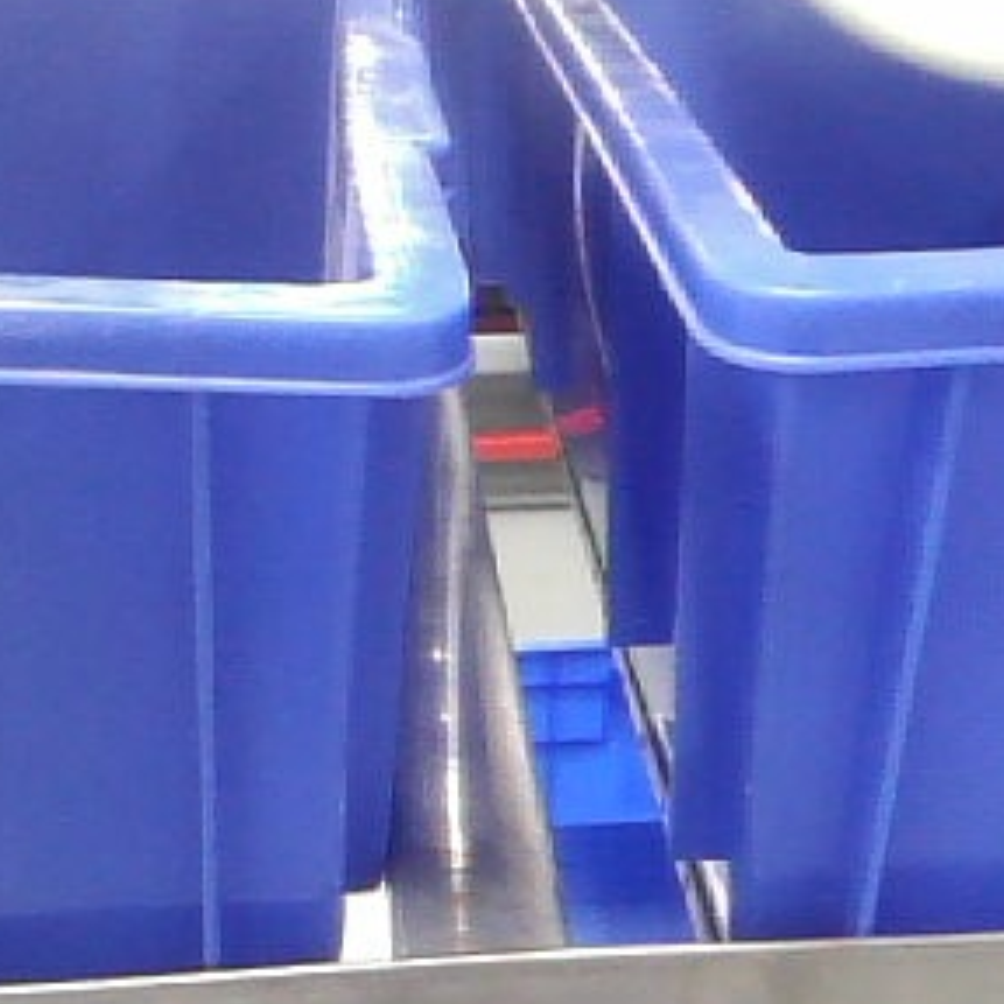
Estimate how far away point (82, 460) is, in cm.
31.3
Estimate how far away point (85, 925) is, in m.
0.369
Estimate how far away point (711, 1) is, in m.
0.709
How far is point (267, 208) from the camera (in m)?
0.612
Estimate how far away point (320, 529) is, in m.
0.325
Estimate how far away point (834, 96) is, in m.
0.729
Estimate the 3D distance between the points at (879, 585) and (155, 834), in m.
0.156
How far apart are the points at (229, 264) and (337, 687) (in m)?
0.324
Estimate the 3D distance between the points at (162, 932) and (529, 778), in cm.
10.4
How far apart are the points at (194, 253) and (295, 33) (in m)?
0.083
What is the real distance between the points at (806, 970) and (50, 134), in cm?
40.5
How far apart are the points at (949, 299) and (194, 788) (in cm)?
17.4
